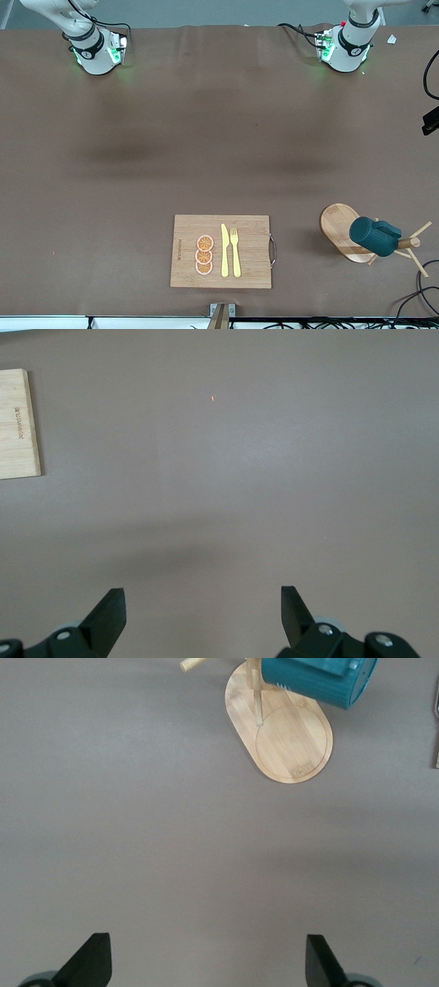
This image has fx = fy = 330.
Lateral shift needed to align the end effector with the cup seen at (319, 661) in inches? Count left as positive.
-3.6
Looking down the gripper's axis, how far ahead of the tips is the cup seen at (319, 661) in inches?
6.0
